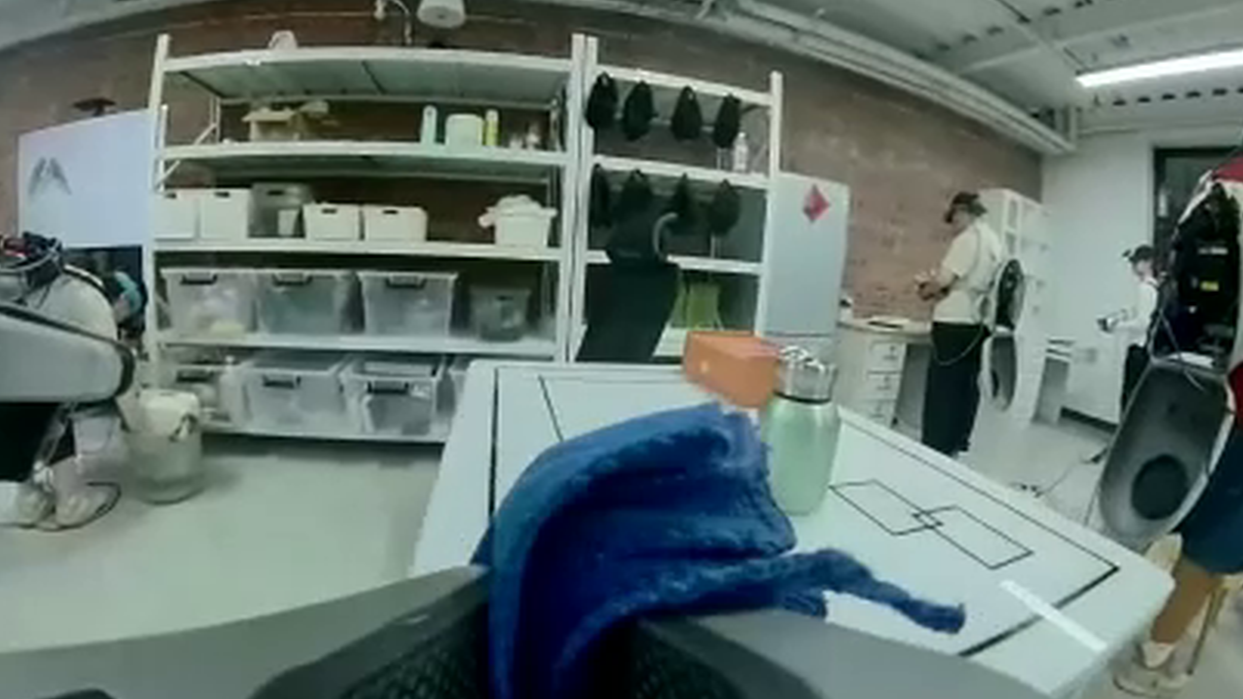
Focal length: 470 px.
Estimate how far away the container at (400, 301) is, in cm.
214.8
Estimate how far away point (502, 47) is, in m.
2.51
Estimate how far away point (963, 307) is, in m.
2.18
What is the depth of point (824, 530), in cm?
34.6
